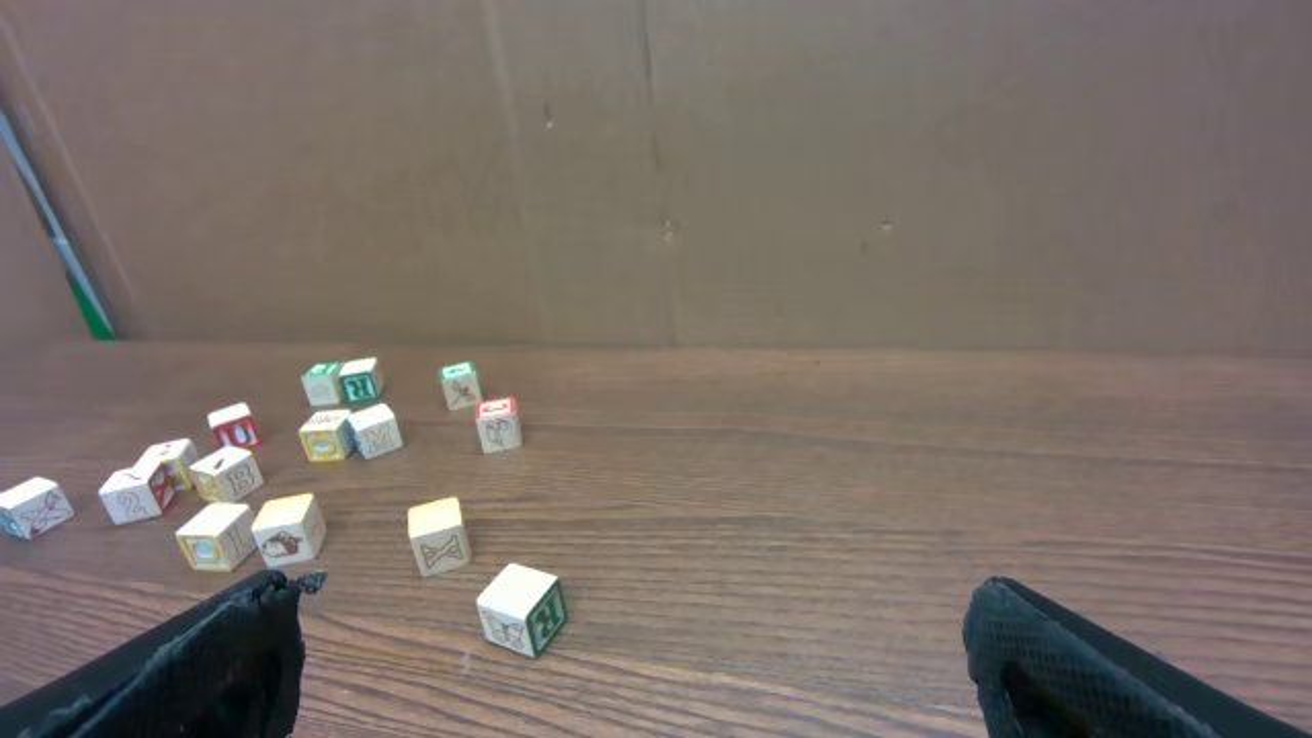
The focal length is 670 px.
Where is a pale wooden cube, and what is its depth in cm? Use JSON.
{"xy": [521, 601], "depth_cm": 31.9}
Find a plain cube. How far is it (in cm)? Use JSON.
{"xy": [290, 531], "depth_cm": 40.1}
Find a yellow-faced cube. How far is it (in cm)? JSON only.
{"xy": [324, 431], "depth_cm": 51.1}
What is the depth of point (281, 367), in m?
0.72
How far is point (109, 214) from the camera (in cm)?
87.4
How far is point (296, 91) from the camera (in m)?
0.68
